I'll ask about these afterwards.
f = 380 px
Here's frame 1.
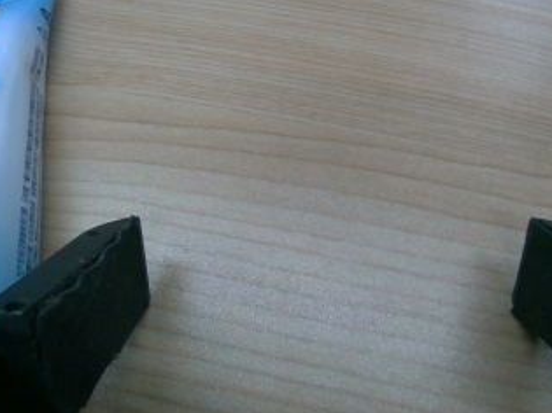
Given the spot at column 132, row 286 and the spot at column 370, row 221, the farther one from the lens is the spot at column 370, row 221.
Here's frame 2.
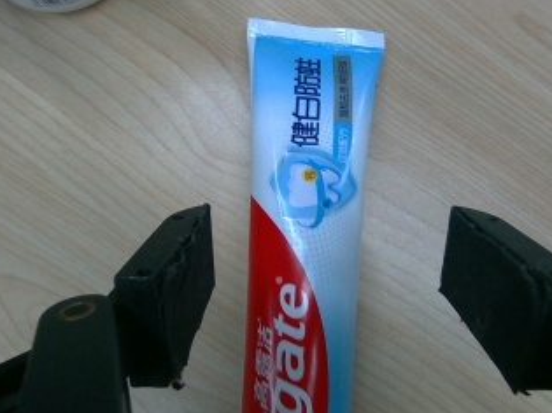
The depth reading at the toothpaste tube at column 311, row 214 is thirteen centimetres.
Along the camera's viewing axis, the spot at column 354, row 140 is fourteen centimetres out.
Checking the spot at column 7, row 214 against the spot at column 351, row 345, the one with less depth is the spot at column 351, row 345.
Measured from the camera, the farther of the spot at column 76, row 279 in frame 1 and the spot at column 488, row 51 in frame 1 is the spot at column 488, row 51 in frame 1.
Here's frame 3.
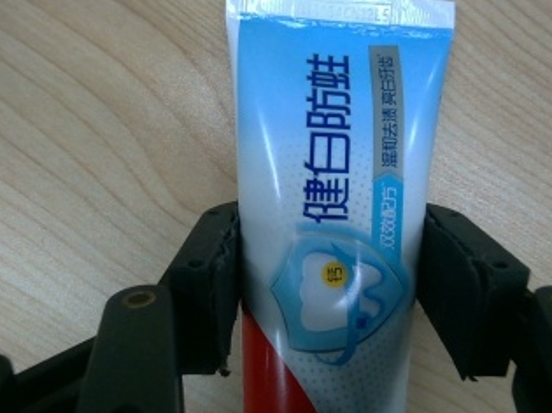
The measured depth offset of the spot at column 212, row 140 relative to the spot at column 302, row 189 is three centimetres.
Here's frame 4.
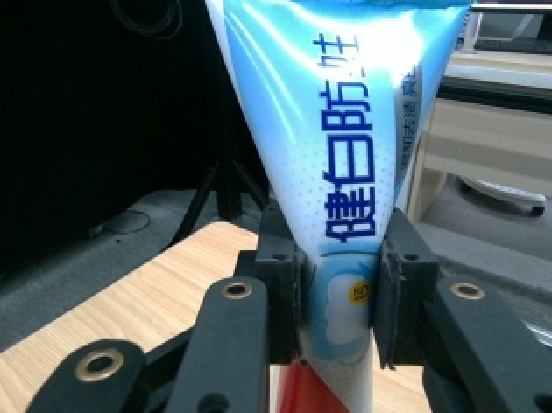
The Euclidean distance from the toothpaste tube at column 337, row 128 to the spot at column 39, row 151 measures one hundred forty-two centimetres.
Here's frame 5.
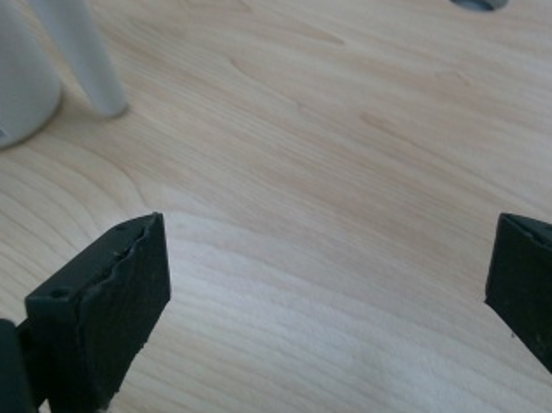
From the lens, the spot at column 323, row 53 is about twenty-five centimetres away.
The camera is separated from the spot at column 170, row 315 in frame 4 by forty-five centimetres.
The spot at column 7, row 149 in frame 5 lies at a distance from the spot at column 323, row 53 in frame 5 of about nineteen centimetres.
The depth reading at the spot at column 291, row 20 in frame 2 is seventeen centimetres.
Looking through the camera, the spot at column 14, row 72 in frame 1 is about eleven centimetres away.
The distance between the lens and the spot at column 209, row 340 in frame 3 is seven centimetres.
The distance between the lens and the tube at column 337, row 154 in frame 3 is seven centimetres.
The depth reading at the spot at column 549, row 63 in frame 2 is sixteen centimetres.
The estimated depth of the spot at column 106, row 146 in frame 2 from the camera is seventeen centimetres.
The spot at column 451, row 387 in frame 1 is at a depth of eight centimetres.
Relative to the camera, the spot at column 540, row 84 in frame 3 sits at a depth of ten centimetres.
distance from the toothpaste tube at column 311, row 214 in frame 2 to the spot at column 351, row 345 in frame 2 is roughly five centimetres
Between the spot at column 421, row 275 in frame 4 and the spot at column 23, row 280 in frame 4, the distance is one hundred sixty-two centimetres.
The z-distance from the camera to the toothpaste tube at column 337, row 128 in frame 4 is eight centimetres.
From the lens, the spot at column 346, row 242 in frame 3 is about seven centimetres away.
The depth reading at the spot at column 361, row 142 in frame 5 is twenty-one centimetres.
